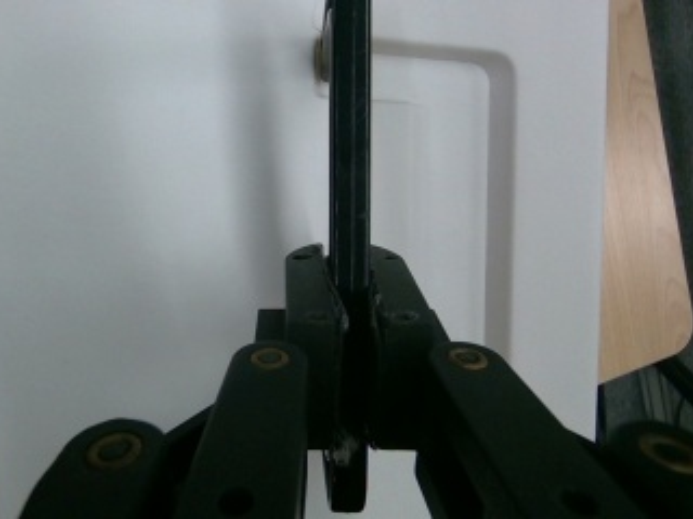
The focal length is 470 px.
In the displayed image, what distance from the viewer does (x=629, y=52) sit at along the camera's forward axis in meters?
0.378

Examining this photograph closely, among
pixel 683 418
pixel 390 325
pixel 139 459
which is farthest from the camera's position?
pixel 683 418

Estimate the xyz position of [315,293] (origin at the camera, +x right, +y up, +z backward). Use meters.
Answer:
(-0.006, -0.006, -0.087)

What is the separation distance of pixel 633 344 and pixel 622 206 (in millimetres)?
110

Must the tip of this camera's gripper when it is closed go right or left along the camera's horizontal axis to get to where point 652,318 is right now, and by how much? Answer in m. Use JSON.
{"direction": "right", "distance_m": 0.245}

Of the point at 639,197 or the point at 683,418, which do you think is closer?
the point at 639,197

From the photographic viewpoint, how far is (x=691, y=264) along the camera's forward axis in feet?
4.322

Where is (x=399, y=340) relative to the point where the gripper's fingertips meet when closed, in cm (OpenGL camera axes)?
(1.0, -0.7, 3.5)

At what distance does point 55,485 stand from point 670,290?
0.458 m

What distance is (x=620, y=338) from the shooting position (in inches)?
15.27

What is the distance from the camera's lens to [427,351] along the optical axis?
0.258 feet

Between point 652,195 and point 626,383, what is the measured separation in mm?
1035

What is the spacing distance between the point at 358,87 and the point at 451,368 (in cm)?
5.2

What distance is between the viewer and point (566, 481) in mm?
52

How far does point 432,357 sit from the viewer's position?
0.243 ft

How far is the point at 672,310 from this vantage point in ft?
1.326

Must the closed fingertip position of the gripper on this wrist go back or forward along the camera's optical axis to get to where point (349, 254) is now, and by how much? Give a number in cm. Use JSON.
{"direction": "back", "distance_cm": 2.2}

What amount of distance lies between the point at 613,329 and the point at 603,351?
19 millimetres

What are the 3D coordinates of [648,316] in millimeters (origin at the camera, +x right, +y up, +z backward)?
(239, -46, -396)

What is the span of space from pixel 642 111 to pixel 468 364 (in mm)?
398

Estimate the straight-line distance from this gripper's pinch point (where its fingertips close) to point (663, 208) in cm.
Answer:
38.3

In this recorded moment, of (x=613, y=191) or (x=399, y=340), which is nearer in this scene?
(x=399, y=340)

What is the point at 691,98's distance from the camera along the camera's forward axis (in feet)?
4.240

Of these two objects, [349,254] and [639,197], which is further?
[639,197]

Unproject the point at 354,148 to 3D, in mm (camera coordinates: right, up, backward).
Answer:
(1, 21, -88)

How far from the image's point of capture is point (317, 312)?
0.264ft

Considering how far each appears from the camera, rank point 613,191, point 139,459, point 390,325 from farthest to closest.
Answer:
1. point 613,191
2. point 390,325
3. point 139,459
